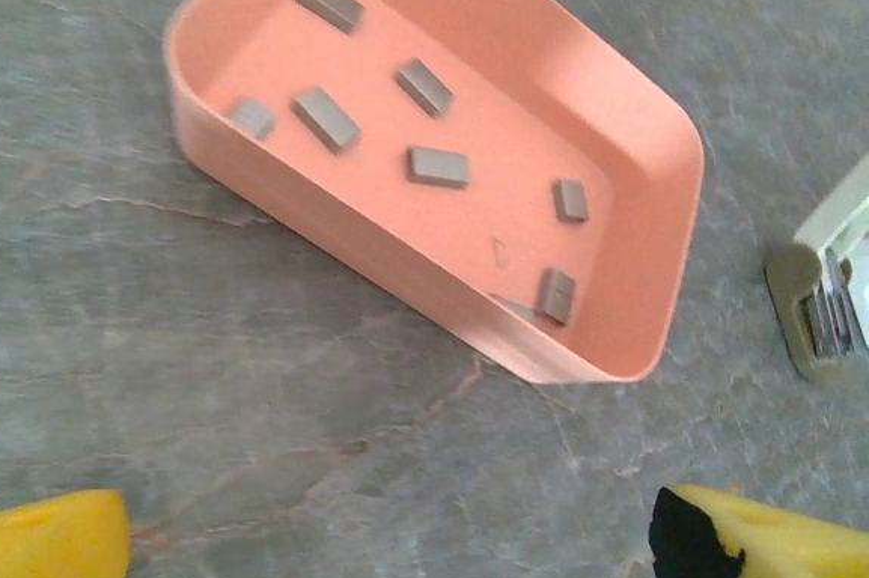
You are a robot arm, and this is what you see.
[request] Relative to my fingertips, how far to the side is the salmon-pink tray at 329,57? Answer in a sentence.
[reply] The TCP must translate sideways to align with the salmon-pink tray at 329,57, by 2.4 centimetres to the left.
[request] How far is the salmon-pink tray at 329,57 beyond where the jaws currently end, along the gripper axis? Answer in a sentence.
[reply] The salmon-pink tray at 329,57 lies ahead of the gripper tips, along the gripper axis, by 17.9 centimetres.
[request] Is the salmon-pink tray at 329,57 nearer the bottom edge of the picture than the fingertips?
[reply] No.
